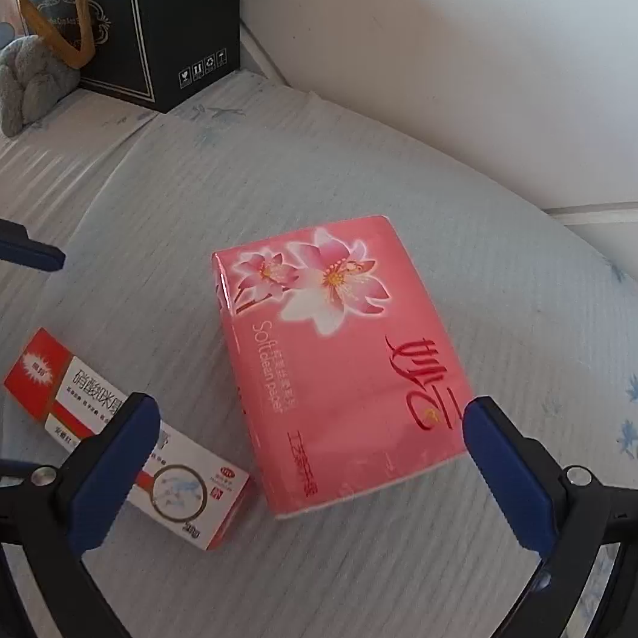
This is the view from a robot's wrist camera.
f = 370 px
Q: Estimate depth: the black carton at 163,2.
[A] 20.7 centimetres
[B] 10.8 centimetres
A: A
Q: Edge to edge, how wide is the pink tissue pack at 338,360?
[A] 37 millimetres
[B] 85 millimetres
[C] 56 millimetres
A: B
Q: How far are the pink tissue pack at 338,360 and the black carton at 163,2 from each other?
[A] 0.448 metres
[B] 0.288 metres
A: B
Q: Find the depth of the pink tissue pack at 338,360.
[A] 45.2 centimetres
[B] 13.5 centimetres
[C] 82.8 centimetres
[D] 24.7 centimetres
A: B
